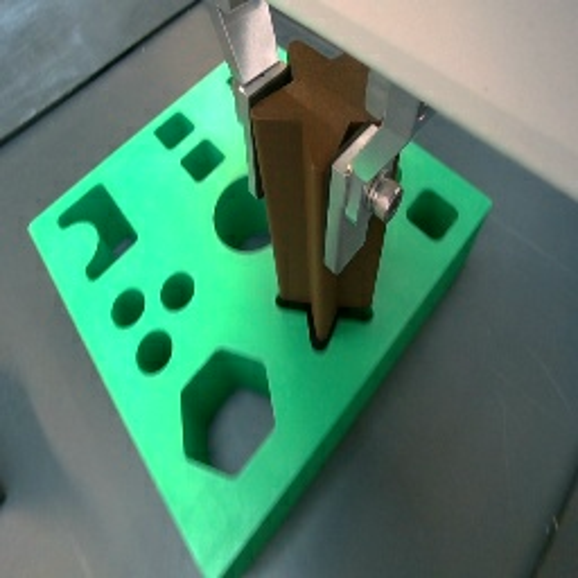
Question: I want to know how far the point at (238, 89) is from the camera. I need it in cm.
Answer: 13.2

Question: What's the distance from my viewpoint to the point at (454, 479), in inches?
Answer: 8.2

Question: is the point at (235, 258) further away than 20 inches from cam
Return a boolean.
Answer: false

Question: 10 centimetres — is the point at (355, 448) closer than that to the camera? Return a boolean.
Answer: false

